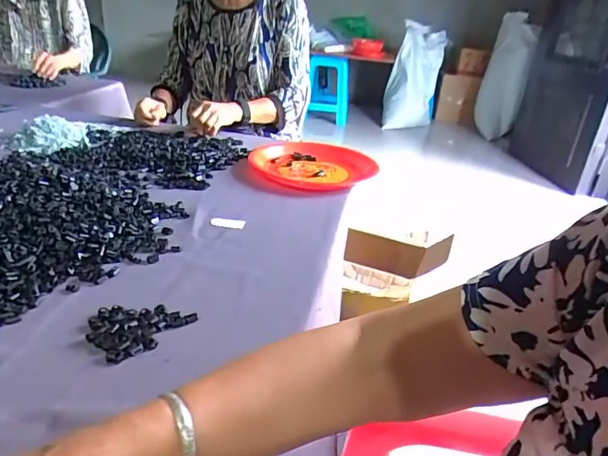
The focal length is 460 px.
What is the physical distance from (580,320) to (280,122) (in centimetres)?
111.3

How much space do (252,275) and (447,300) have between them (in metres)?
0.329

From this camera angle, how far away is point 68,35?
1740 millimetres

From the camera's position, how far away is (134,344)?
452 millimetres

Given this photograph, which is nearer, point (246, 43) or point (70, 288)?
point (70, 288)

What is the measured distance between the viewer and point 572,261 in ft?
0.845

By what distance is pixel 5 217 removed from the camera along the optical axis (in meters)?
0.566

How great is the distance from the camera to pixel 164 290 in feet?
1.754

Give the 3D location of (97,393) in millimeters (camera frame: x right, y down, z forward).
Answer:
(-179, 144, 402)

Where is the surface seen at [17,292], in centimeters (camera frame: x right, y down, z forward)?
(-31.3, 7.1, 50.4)

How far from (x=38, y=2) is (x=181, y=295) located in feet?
5.315

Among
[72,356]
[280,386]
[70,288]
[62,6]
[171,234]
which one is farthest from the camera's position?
[62,6]

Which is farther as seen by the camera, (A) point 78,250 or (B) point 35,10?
(B) point 35,10

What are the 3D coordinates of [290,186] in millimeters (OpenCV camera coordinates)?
(-24, -76, 842)

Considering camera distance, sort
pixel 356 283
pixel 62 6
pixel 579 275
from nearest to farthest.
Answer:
pixel 579 275 → pixel 356 283 → pixel 62 6

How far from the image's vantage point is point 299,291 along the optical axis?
0.592 meters

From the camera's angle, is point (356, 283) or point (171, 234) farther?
point (356, 283)

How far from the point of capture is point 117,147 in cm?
94.0

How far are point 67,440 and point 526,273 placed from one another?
0.284 meters

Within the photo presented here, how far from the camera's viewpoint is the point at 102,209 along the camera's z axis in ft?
2.125

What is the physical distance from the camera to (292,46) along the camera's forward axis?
1.316 meters

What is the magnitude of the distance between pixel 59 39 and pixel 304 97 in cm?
108.7

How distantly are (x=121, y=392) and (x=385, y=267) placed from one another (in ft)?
2.924
